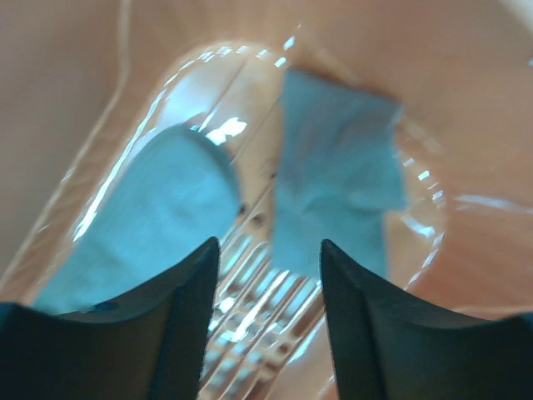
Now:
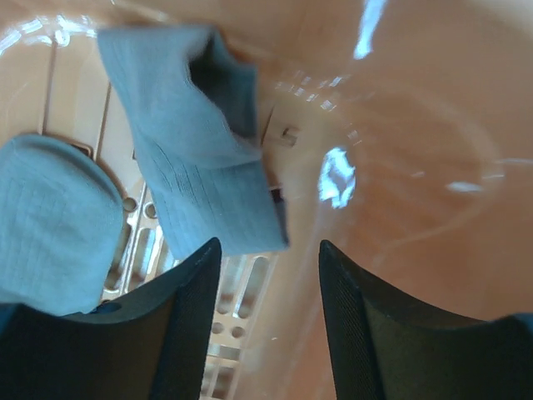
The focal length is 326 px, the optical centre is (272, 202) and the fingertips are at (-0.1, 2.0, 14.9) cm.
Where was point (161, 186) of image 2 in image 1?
[290, 205]
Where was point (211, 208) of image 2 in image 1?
[330, 237]
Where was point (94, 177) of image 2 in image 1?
[228, 175]
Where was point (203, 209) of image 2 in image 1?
[322, 236]
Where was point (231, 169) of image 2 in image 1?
[362, 210]
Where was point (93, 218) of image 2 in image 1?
[211, 210]
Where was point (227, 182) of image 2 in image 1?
[355, 219]
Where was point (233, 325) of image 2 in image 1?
[283, 342]
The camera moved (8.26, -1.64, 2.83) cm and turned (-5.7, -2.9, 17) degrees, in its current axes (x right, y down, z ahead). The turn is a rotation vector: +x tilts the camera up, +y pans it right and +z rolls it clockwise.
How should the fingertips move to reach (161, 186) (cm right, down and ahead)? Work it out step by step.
Same point in image 1: (290, 205)
Lens distortion: small
Without the rotation = (290, 205) rotated by (5.7, 2.9, -17) degrees = (302, 165)
Parallax in x = 302 - 161 = 141 px
Pixels from centre = 302 - 272 = 30 px
Depth = (focal length * move right - pixels from centre * move ahead) / parallax = (326 * 8.26 - 30 * 2.83) / 141 = (2692.76 - 84.9) / 141 = 2607.86 / 141 = 18.5 cm
Right of the camera = (x - centre x) * depth / focal length = (161 - 272) * 18.5 / 326 = -6.3 cm
Down from the camera = (y - centre y) * depth / focal length = (186 - 202) * 18.5 / 326 = -0.9 cm
From the fingertips = (right, down, depth) - fingertips = (-6.3, -0.9, 18.5) - (-0.1, 2.0, 14.9) = (-6.2, -2.9, 3.6) cm
If I closed now, would that point be between the fingertips? no
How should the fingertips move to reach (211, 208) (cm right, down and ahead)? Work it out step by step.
Same point in image 1: (330, 237)
Lens distortion: small
Without the rotation = (330, 237) rotated by (5.7, 2.9, -17) degrees = (350, 184)
Parallax in x = 350 - 211 = 139 px
Pixels from centre = 350 - 272 = 78 px
Depth = (focal length * move right - pixels from centre * move ahead) / parallax = (326 * 8.26 - 78 * 2.83) / 139 = (2692.76 - 220.74) / 139 = 2472.02 / 139 = 17.8 cm
Right of the camera = (x - centre x) * depth / focal length = (211 - 272) * 17.8 / 326 = -3.3 cm
Down from the camera = (y - centre y) * depth / focal length = (208 - 202) * 17.8 / 326 = 0.3 cm
From the fingertips = (right, down, depth) - fingertips = (-3.3, 0.3, 17.8) - (-0.1, 2.0, 14.9) = (-3.2, -1.7, 2.9) cm
If I closed now, would that point be between the fingertips? no
